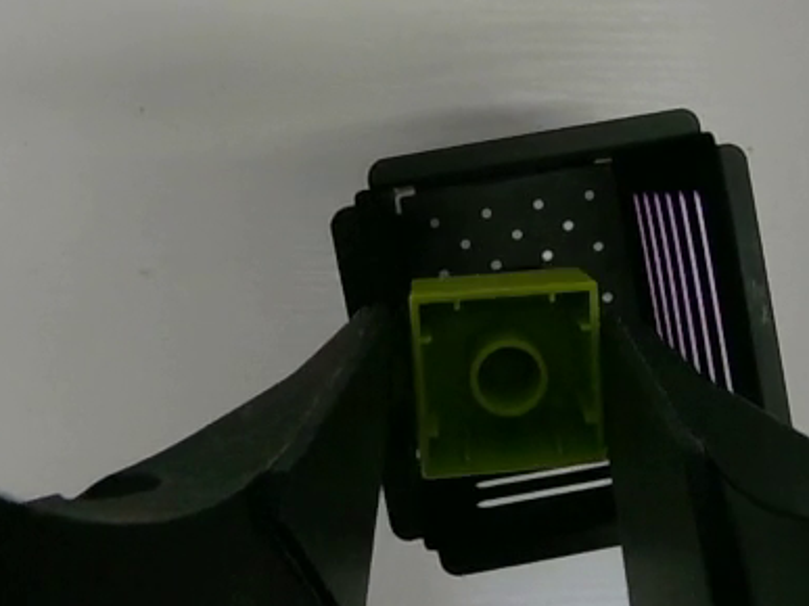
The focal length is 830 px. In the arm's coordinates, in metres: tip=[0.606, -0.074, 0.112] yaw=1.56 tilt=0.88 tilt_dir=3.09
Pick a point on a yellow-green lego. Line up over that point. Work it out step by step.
Yellow-green lego: pixel (504, 375)
Spot straight below the gripper: (495, 319)
Gap right in the picture ≈ 0.001 m
Gap up in the picture ≈ -0.008 m
Picture right, in the arm's axes = (cos(yaw), sin(yaw)) = (cos(1.56), sin(1.56)) = (0.011, 1.000)
Picture up, in the arm's axes = (-sin(yaw), cos(yaw)) = (-1.000, 0.011)
Move = gap right * picture right + gap up * picture up = 0.001 * (0.011, 1.000) + (-0.008) * (-1.000, 0.011) = (0.008, 0.001) m
New position = tip + move = (0.606, -0.074) + (0.008, 0.001) = (0.614, -0.073) m
Length of the move = sqrt(0.008^2 + 0.001^2) = 0.008 m
Lined up to begin with (within 0.02 m)? 0.008 < 0.02, so yes
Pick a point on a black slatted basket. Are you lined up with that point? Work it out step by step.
Black slatted basket: pixel (684, 253)
Spot straight below the gripper: (495, 319)
Gap right in the picture ≈ 0.047 m
Gap up in the picture ≈ 0.010 m
Picture right, in the arm's axes = (cos(yaw), sin(yaw)) = (cos(1.56), sin(1.56)) = (0.011, 1.000)
Picture up, in the arm's axes = (-sin(yaw), cos(yaw)) = (-1.000, 0.011)
Move = gap right * picture right + gap up * picture up = 0.047 * (0.011, 1.000) + 0.010 * (-1.000, 0.011) = (-0.009, 0.047) m
New position = tip + move = (0.606, -0.074) + (-0.009, 0.047) = (0.597, -0.027) m
Length of the move = sqrt((-0.009)^2 + 0.047^2) = 0.048 m
Lined up (within 0.02 m)? 0.048 >= 0.02, so no
